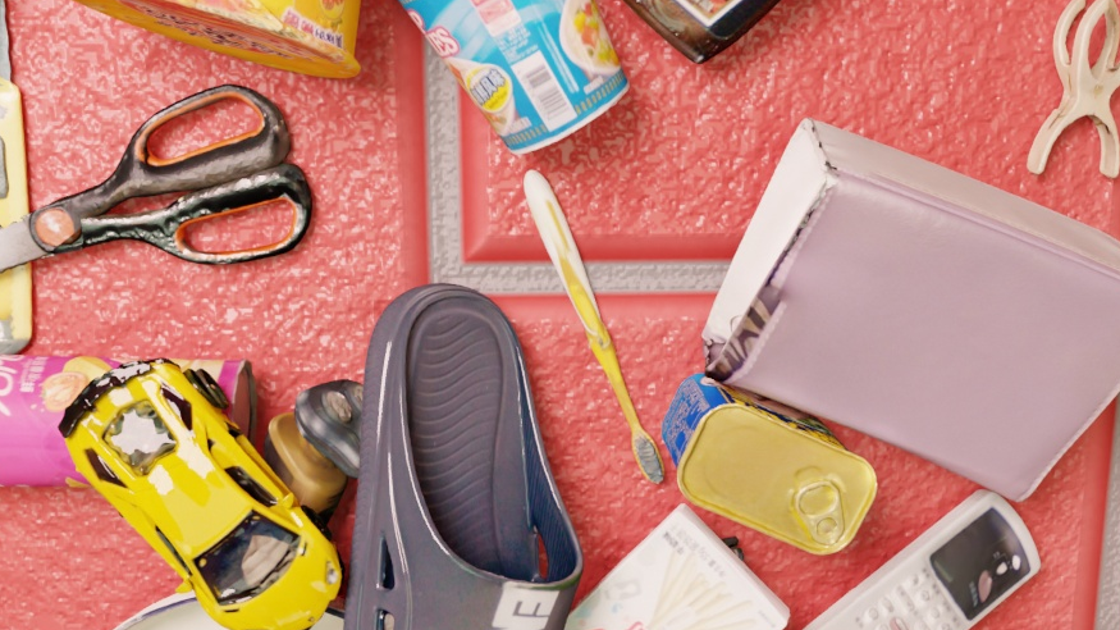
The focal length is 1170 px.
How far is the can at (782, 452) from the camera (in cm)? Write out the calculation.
Edges: (661, 424), (869, 510)
Real size ≈ 12.2 cm
Apparent size = √((869 − 661)² + (510 − 424)²) = 225 px
Distance = focal length × real size ÷ apparent size = 1170 × 12.2 ÷ 225 = 63.4 cm
